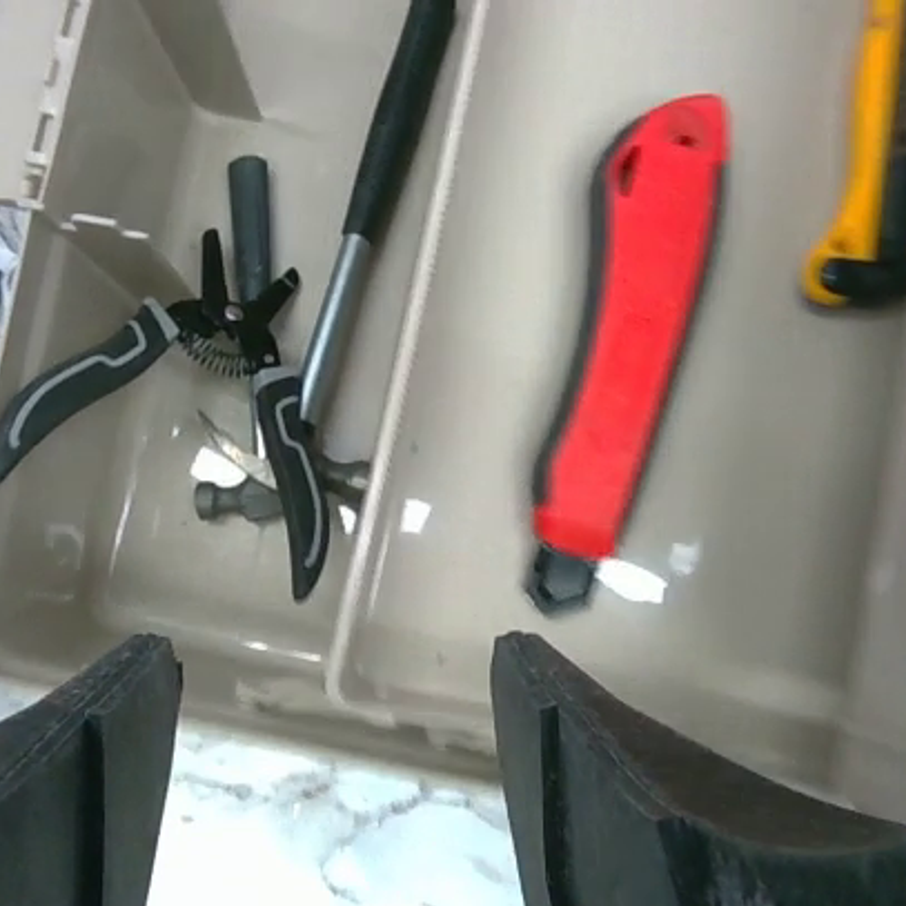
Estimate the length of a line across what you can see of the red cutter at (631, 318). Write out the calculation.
Actual span ≈ 15.4 cm
Edges: (573, 606), (676, 100)
Apparent span = √((676 - 573)² + (606 - 100)²) = 516 px
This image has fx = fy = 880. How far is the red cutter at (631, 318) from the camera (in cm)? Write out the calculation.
Distance from the camera = focal length × actual span / apparent span = 880 × 15.4 / 516 = 26.3 cm
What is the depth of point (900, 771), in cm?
17.9
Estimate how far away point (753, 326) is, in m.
0.271
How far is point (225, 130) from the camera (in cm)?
41.5
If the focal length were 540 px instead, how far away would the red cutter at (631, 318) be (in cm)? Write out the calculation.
Distance from the camera = focal length × actual span / apparent span = 540 × 15.4 / 516 = 16.1 cm
